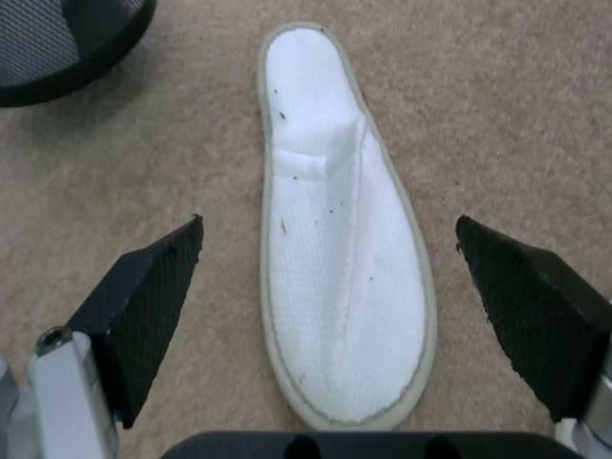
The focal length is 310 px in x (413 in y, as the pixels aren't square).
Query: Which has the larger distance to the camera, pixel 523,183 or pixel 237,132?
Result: Pixel 237,132, it's more distant.
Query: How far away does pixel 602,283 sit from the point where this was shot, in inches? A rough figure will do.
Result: Depth: 7 in.
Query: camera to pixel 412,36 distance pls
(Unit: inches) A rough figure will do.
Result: Maybe 11 in.
